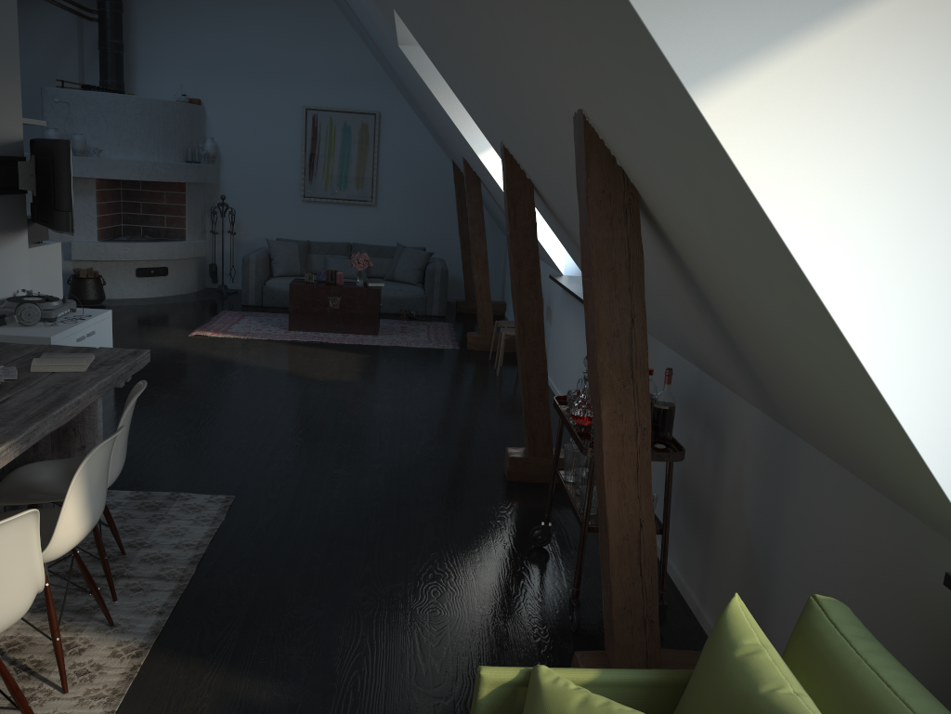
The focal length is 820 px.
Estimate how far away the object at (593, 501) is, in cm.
326.2
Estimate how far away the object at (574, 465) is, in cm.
359.9
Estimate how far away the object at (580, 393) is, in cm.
335.5
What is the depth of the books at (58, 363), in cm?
344.9
